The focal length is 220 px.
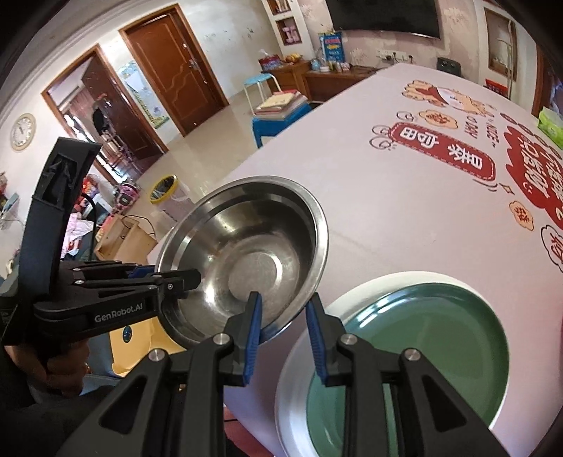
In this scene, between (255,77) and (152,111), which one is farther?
(152,111)

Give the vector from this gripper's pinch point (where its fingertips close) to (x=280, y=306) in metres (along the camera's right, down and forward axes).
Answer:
(-0.003, 0.013, 0.031)

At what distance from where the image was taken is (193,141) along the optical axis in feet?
8.055

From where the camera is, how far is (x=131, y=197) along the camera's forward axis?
204.2 centimetres

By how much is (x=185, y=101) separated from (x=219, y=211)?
3.383 metres

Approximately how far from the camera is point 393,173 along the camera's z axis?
10.34 inches

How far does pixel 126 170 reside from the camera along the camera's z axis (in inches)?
112.75

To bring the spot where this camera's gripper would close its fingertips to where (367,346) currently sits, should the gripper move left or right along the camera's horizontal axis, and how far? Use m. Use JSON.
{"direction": "right", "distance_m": 0.031}

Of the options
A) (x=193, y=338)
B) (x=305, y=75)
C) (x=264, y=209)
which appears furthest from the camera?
(x=305, y=75)

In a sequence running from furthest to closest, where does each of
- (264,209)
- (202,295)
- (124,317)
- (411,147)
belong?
(411,147)
(264,209)
(202,295)
(124,317)

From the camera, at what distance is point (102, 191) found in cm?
198.5

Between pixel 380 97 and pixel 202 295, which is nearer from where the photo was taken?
pixel 202 295

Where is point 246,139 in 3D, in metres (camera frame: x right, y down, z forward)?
(-0.365, -1.036, 1.980)

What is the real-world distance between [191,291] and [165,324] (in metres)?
0.047

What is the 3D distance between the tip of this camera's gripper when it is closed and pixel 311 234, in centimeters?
5.2

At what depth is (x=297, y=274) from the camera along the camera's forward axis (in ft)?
0.559

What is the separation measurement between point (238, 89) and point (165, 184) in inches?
99.35

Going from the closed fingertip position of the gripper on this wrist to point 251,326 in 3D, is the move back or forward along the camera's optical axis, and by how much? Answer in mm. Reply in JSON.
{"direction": "back", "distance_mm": 39}

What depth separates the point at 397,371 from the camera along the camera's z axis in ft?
0.198

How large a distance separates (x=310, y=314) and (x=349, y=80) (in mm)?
2228

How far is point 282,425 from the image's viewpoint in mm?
132

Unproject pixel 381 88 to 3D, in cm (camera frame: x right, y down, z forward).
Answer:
(26.9, -41.6, 42.9)

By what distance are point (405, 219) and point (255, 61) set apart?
3937mm

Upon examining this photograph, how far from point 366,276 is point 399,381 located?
15.3 centimetres

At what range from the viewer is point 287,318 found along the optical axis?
0.112 metres

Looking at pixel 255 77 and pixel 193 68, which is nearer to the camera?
pixel 255 77

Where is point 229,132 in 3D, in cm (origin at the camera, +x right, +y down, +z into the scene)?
(-62.2, -127.7, 222.3)
